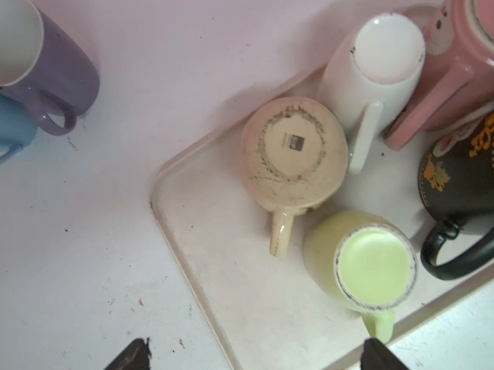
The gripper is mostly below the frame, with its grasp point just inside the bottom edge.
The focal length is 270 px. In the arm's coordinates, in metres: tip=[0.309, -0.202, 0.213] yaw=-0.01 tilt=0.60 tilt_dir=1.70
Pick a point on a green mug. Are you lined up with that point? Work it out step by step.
Green mug: pixel (372, 270)
Where the gripper would land if lowered vertically: (268, 278)
Gap right in the image ≈ 0.076 m
Gap up in the image ≈ 0.019 m
Image right, in the arm's axes = (cos(yaw), sin(yaw)) = (cos(-0.01), sin(-0.01)) = (1.000, -0.010)
Image up, in the arm's axes = (-sin(yaw), cos(yaw)) = (0.010, 1.000)
Move = gap right × image right + gap up × image up = 0.076 × (1.000, -0.010) + 0.019 × (0.010, 1.000) = (0.076, 0.018) m
New position = tip + move = (0.309, -0.202) + (0.076, 0.018) = (0.385, -0.184) m
Distance to move = √(0.076² + 0.018²) = 0.078 m
Lined up (within 0.02 m)? 0.078 ≥ 0.02, so no
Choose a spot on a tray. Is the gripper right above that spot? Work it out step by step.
Tray: pixel (226, 285)
Where the gripper would land if lowered vertically: (268, 278)
Gap right in the image ≈ -0.046 m
Gap up in the image ≈ -0.007 m
Image right, in the arm's axes = (cos(yaw), sin(yaw)) = (cos(-0.01), sin(-0.01)) = (1.000, -0.010)
Image up, in the arm's axes = (-sin(yaw), cos(yaw)) = (0.010, 1.000)
Move = gap right × image right + gap up × image up = -0.046 × (1.000, -0.010) + (-0.007) × (0.010, 1.000) = (-0.046, -0.007) m
New position = tip + move = (0.309, -0.202) + (-0.046, -0.007) = (0.263, -0.209) m
Distance to move = √((-0.046)² + (-0.007)²) = 0.047 m
Lined up (within 0.02 m)? 0.047 ≥ 0.02, so no
